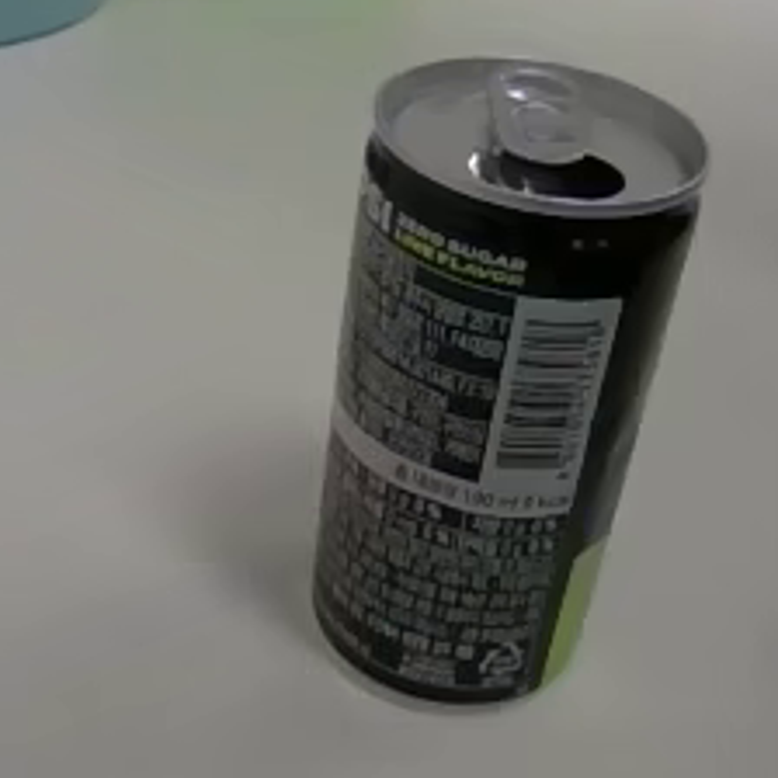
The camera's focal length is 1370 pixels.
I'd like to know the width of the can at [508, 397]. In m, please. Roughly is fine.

0.05 m

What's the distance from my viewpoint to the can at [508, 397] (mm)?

205 mm

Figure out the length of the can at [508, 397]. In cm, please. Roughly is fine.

11 cm

